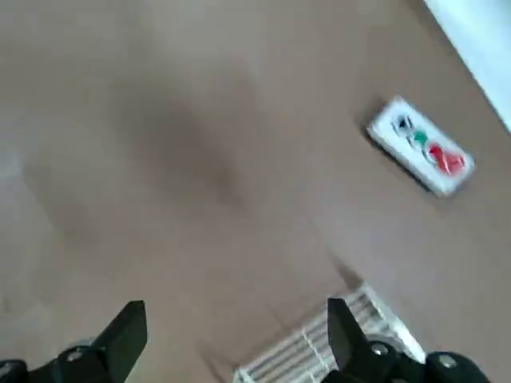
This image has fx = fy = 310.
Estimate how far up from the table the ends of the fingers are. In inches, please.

17.9 in

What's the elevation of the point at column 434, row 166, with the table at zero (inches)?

2.6 in

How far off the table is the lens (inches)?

24.0 in

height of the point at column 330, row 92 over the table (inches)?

0.0 in

